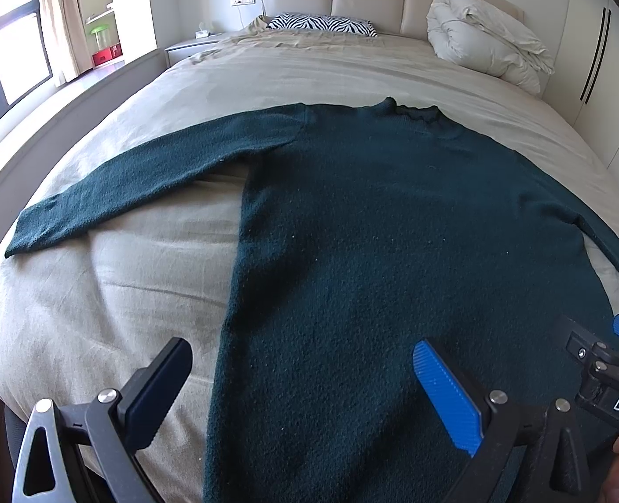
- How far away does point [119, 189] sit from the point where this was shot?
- About 9.1 in.
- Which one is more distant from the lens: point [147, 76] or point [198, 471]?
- Point [147, 76].
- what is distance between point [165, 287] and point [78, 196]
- About 8.0 in.
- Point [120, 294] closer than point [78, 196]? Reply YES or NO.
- YES.
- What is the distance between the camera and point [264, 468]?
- About 4.4 in.
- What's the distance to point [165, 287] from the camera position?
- About 7.0 in.
